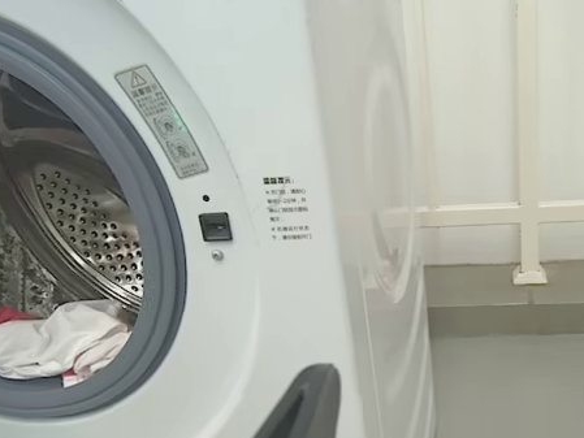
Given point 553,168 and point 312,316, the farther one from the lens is point 553,168.
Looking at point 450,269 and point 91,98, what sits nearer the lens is point 91,98.
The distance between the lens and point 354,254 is 0.465 m.
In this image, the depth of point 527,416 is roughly 0.854 m.
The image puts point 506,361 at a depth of 1.001 m.
